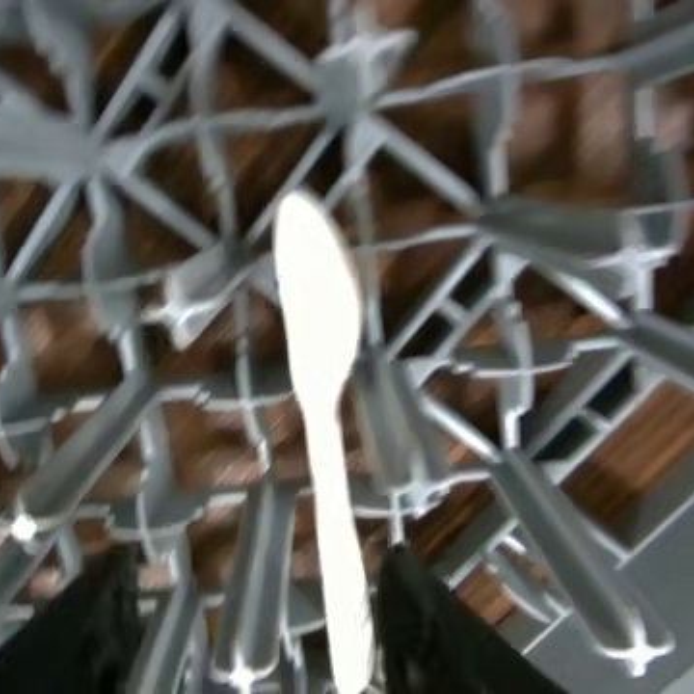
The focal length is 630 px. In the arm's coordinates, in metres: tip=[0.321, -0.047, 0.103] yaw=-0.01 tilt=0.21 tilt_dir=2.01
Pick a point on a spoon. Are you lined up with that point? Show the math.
Spoon: at (317, 280)
Spot straight below the gripper: (285, 406)
Gap right in the picture ≈ 0.008 m
Gap up in the picture ≈ 0.037 m
Picture right, in the arm's axes = (cos(yaw), sin(yaw)) = (cos(-0.01), sin(-0.01)) = (1.000, -0.010)
Picture up, in the arm's axes = (-sin(yaw), cos(yaw)) = (0.010, 1.000)
Move = gap right × picture right + gap up × picture up = 0.008 × (1.000, -0.010) + 0.037 × (0.010, 1.000) = (0.008, 0.037) m
Goal = tip + move = (0.321, -0.047) + (0.008, 0.037) = (0.329, -0.010) m
Distance to move = √(0.008² + 0.037²) = 0.038 m
Lined up (within 0.02 m)? 0.038 ≥ 0.02, so no
